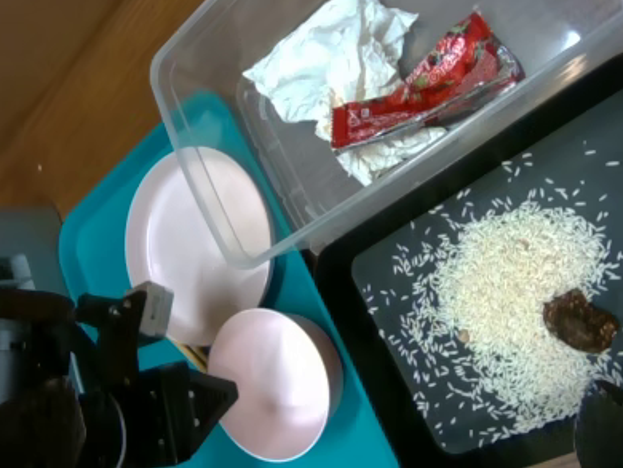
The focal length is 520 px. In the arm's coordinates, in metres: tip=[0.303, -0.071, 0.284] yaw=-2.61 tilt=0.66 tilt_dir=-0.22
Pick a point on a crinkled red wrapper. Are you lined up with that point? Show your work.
Crinkled red wrapper: pixel (470, 64)
Where the gripper would land, going straight down: (542, 271)
Offset right in the image ≈ -0.043 m
Offset up in the image ≈ 0.139 m
Image right, in the arm's axes = (cos(yaw), sin(yaw)) = (cos(-2.61), sin(-2.61)) = (-0.862, -0.507)
Image up, in the arm's axes = (-sin(yaw), cos(yaw)) = (0.507, -0.862)
Move = offset right × image right + offset up × image up = -0.043 × (-0.862, -0.507) + 0.139 × (0.507, -0.862) = (0.108, -0.098) m
Goal = tip + move = (0.303, -0.071) + (0.108, -0.098) = (0.411, -0.169) m
Length of the move = √(0.108² + (-0.098)²) = 0.146 m
Lined up (within 0.02 m)? 0.146 ≥ 0.02, so no
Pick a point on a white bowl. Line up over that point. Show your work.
White bowl: pixel (283, 364)
Where the gripper would land, going straight down: (542, 271)
Offset right in the image ≈ -0.208 m
Offset up in the image ≈ -0.091 m
Image right, in the arm's axes = (cos(yaw), sin(yaw)) = (cos(-2.61), sin(-2.61)) = (-0.862, -0.507)
Image up, in the arm's axes = (-sin(yaw), cos(yaw)) = (0.507, -0.862)
Move = offset right × image right + offset up × image up = -0.208 × (-0.862, -0.507) + (-0.091) × (0.507, -0.862) = (0.133, 0.184) m
Goal = tip + move = (0.303, -0.071) + (0.133, 0.184) = (0.436, 0.113) m
Length of the move = √(0.133² + 0.184²) = 0.227 m
Lined up already (within 0.02 m)? 0.227 ≥ 0.02, so no
